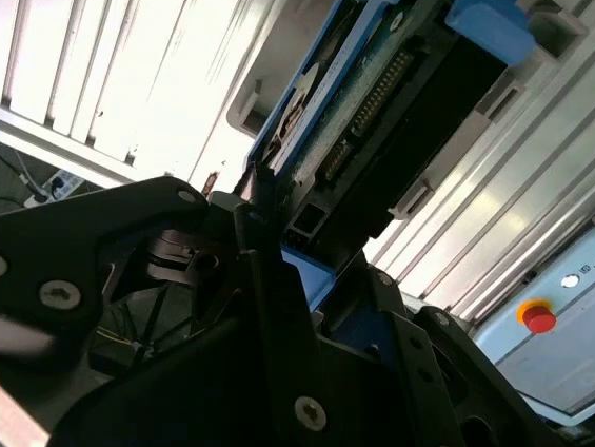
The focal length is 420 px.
If I'm looking through this camera, how far away is the red button near <539, 321>?
Answer:
Roughly 43.8 cm.
Is the red button near <539, 321> small enough across to fit a 5 cm opening? (Y/N)
Answer:
Y.
